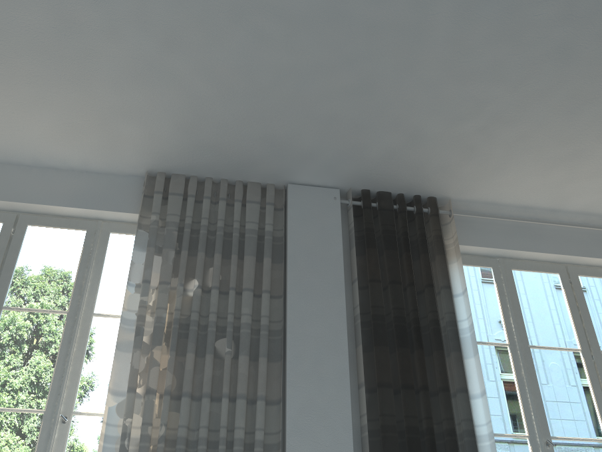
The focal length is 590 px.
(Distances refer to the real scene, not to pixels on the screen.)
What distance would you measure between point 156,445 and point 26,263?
148cm

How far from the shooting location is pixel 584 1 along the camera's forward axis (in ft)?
9.81

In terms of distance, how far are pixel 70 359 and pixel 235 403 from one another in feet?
3.32

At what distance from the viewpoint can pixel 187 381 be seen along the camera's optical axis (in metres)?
3.31

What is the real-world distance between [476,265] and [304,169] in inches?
57.9

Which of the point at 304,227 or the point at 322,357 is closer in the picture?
the point at 322,357

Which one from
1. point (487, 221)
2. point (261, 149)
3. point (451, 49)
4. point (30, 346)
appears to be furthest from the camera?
point (487, 221)

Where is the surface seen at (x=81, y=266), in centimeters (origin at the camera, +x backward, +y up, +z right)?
(-378, -26, -142)

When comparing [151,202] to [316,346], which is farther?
[151,202]

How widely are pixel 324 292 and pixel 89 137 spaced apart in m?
1.82

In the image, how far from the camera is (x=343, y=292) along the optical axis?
12.4ft

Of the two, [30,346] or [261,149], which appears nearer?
[30,346]

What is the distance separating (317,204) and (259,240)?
19.4 inches

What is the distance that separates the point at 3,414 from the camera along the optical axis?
10.6ft

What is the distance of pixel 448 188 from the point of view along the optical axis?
14.0ft

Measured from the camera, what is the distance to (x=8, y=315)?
3.53m

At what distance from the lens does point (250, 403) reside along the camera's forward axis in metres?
3.36

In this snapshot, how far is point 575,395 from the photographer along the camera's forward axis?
12.9ft

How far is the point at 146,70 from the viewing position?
10.9 ft

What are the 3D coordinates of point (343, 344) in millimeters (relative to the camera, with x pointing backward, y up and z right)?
(-3580, -717, 257)

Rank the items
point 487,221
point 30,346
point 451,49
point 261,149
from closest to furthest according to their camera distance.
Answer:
point 451,49 → point 30,346 → point 261,149 → point 487,221

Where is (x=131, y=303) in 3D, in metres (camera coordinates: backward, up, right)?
(-3.56, -0.47, -1.03)

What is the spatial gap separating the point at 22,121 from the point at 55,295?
43.8 inches
